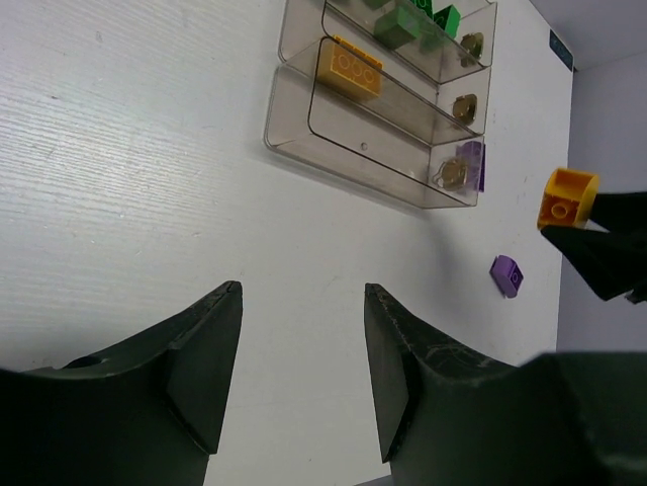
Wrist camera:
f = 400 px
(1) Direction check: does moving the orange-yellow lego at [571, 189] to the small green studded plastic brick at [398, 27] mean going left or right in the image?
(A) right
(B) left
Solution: (B) left
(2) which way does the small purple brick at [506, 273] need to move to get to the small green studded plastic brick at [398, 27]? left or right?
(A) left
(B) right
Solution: (A) left
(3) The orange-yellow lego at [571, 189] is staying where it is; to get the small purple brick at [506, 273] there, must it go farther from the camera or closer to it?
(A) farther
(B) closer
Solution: (B) closer
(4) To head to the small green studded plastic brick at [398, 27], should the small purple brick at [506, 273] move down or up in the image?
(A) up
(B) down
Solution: (A) up
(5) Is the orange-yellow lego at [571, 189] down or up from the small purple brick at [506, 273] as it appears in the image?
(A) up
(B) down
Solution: (A) up
